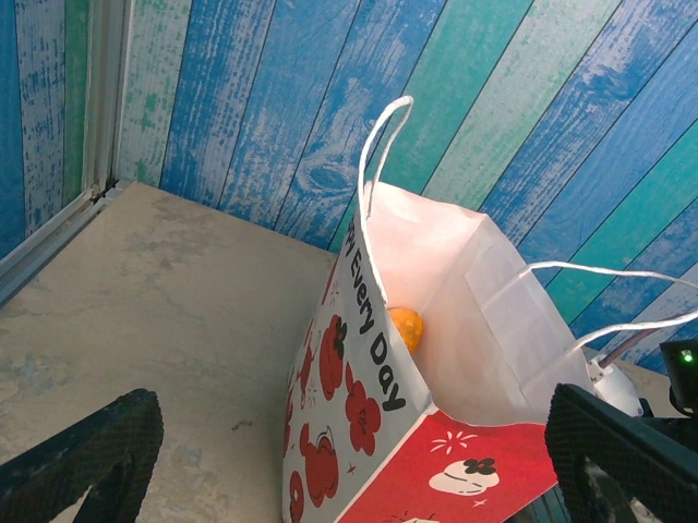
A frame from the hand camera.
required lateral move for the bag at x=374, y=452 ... Right
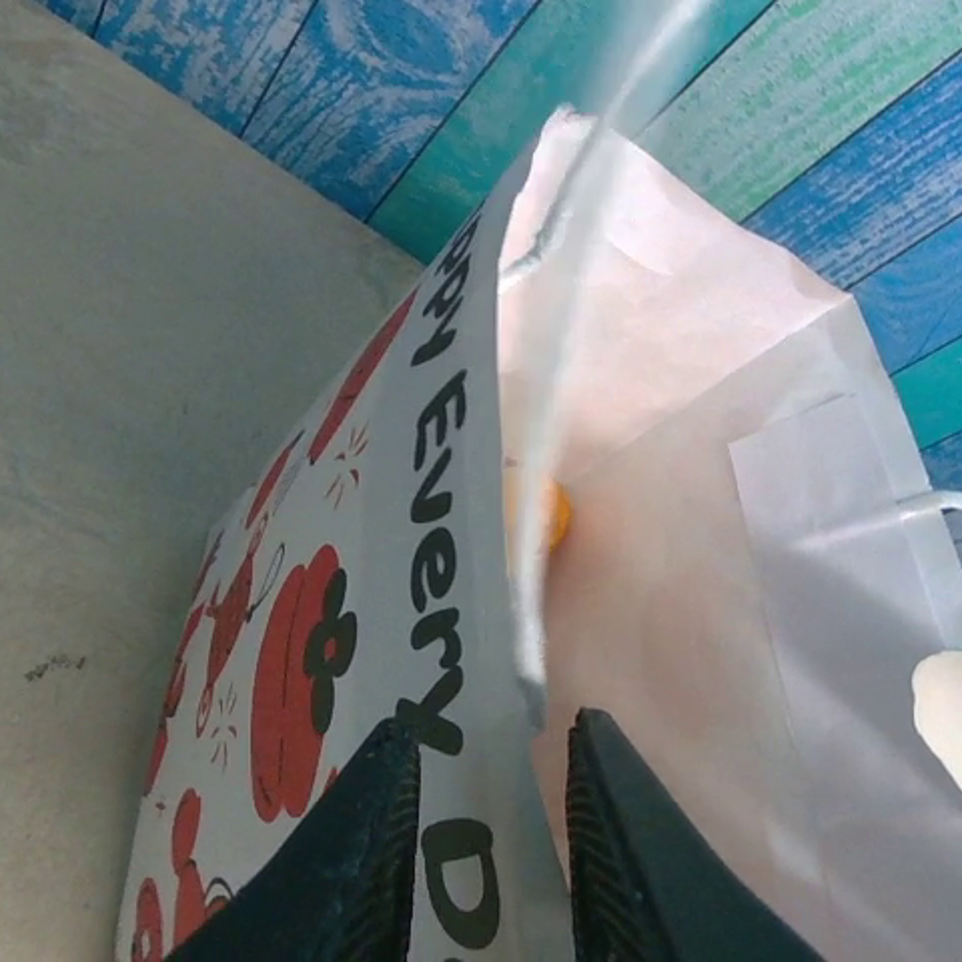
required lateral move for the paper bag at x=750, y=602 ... Right
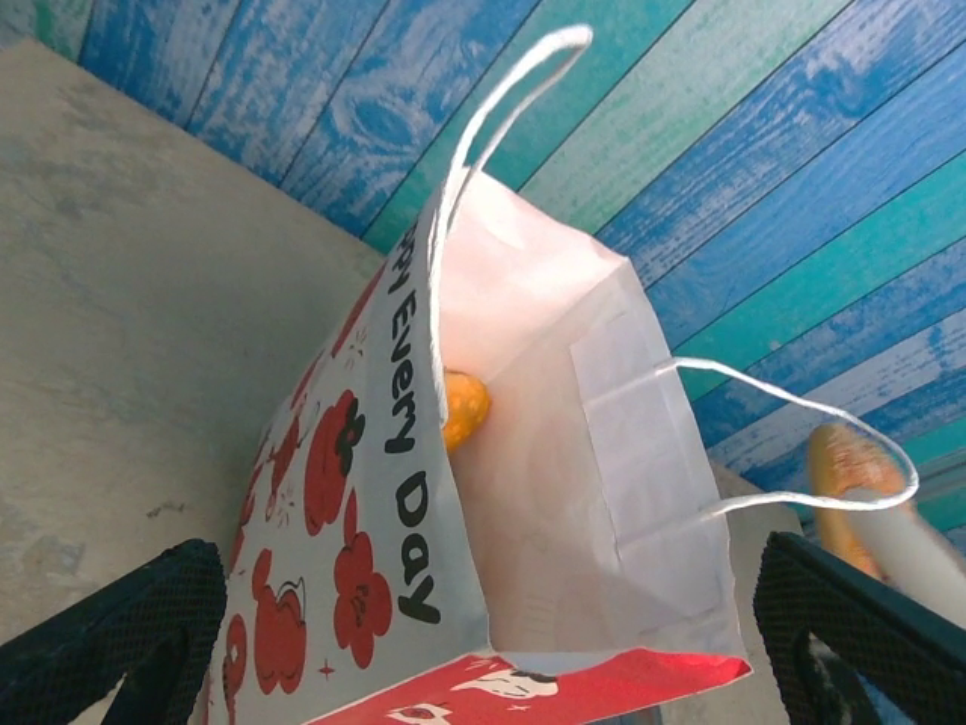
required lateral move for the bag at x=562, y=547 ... Right
